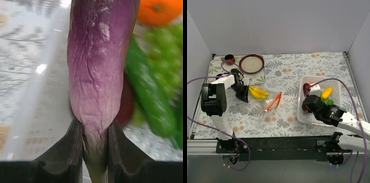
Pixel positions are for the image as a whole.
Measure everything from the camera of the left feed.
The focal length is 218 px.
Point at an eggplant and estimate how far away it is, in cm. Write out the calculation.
Location: (102, 44)
Edges: (68, 68), (123, 77)
Span in the image = sqrt((123 - 68)^2 + (77 - 68)^2) = 56 px
Real span: about 3.2 cm
Distance from the camera = focal length * real span / span in the image = 218 * 3.2 / 56 = 12.5 cm
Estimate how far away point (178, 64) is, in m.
0.266
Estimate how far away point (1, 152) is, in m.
0.276
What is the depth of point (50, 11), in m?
0.299
